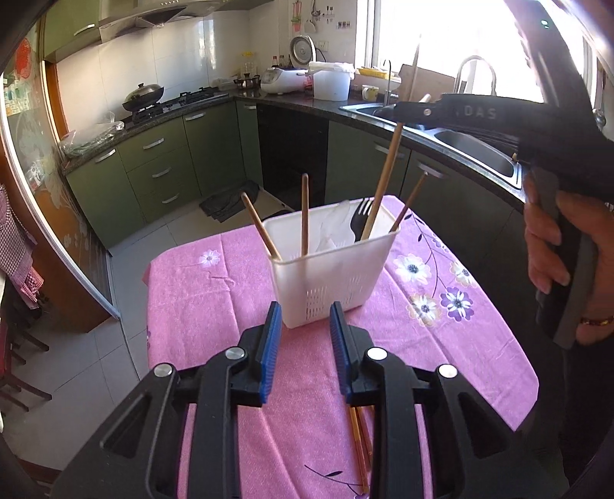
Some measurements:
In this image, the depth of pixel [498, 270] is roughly 620mm.
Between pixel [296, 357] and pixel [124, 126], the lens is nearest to pixel [296, 357].
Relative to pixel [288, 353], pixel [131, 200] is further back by 969mm.
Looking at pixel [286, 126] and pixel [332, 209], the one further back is pixel [286, 126].
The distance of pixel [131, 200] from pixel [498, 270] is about 2016mm.
